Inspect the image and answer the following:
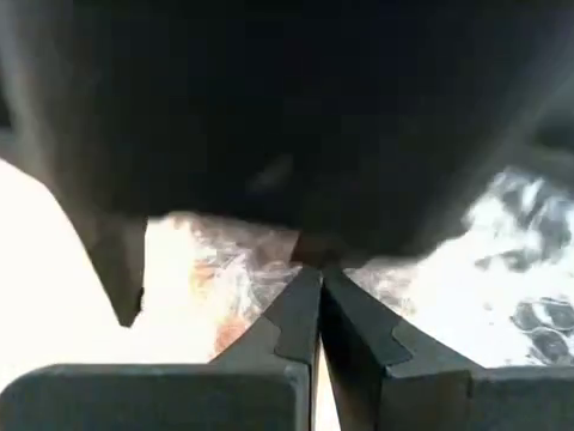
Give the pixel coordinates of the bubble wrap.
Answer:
(260,269)

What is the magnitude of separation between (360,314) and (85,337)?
6.39 inches

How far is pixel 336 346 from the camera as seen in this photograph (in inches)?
3.27

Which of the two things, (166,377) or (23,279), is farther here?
(23,279)

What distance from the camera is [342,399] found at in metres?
0.08

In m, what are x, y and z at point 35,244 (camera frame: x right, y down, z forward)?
(-0.139, 0.016, 0.212)

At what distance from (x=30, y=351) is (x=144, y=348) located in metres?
0.05

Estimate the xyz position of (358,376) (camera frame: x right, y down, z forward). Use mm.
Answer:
(13, 29, 70)

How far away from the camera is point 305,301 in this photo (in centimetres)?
8.2

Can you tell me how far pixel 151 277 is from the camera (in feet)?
0.71

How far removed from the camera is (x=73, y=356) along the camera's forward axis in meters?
0.18

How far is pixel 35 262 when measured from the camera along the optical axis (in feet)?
0.67

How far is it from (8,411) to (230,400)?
0.02 meters

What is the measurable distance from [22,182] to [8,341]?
108mm

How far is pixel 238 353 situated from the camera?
61 millimetres

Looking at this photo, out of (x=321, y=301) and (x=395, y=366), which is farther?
(x=321, y=301)

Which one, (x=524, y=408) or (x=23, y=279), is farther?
(x=23, y=279)

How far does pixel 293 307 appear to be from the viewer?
3.11 inches
